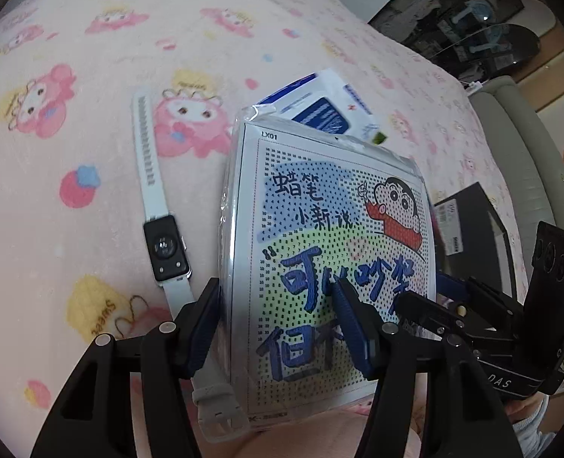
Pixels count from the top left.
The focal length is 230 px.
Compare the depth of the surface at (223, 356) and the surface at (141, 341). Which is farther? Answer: The surface at (223, 356)
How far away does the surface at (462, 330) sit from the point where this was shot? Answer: Approximately 91 mm
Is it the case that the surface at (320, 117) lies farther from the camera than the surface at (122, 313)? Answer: Yes
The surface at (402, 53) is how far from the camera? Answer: Approximately 734 mm
